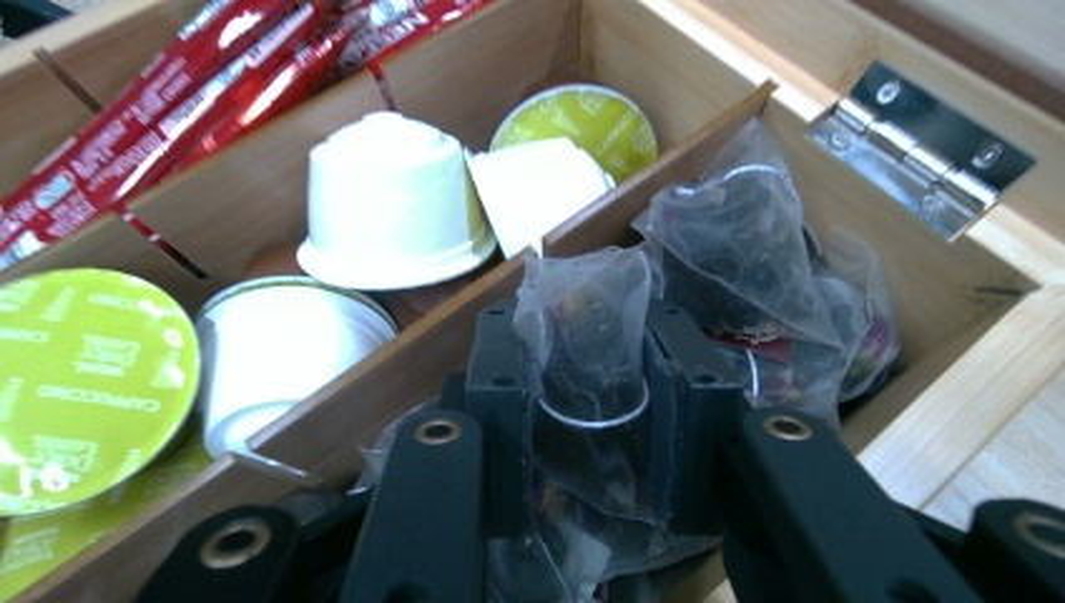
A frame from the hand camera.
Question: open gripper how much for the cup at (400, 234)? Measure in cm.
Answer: I'd estimate 4.2 cm.

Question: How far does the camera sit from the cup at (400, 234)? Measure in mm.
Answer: Roughly 129 mm from the viewpoint.

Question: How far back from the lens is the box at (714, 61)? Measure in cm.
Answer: The box at (714, 61) sits about 13.6 cm away.

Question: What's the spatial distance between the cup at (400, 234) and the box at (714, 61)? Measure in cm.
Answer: Looks like 8.9 cm.

